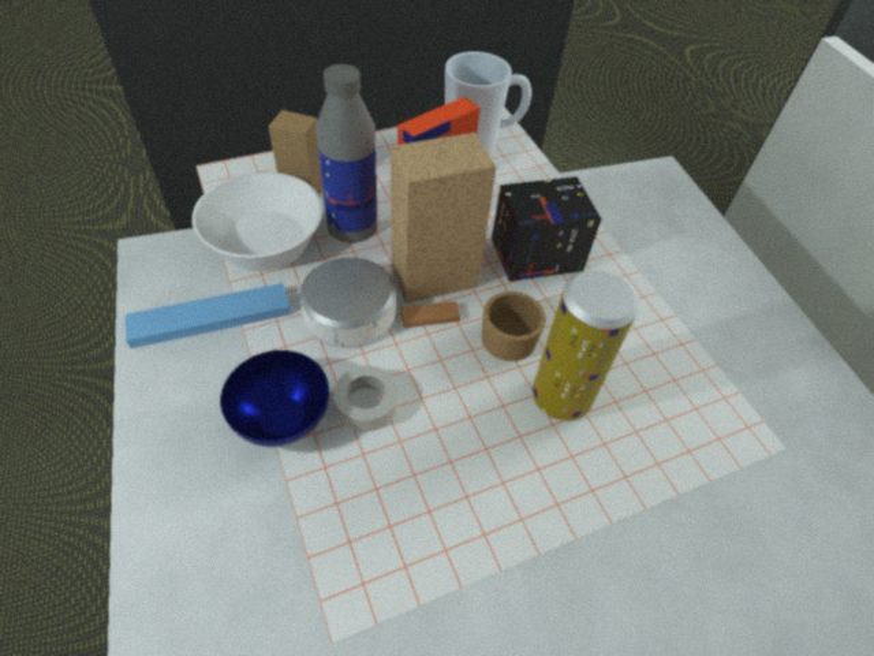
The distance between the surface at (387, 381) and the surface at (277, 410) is 0.093 m.
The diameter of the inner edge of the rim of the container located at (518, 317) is 0.047 m.
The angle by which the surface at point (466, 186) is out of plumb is 0 deg.
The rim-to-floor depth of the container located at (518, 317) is 0.030 m.
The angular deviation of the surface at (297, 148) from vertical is 0 deg.
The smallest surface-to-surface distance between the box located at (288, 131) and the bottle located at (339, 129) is 0.027 m.
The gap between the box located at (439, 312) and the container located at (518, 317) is 0.022 m.
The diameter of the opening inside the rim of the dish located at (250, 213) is 0.118 m.
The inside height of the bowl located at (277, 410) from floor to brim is 0.035 m.
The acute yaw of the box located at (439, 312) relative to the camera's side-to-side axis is 11 deg.
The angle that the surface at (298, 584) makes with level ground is 0 deg.
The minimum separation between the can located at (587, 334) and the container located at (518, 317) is 0.019 m.
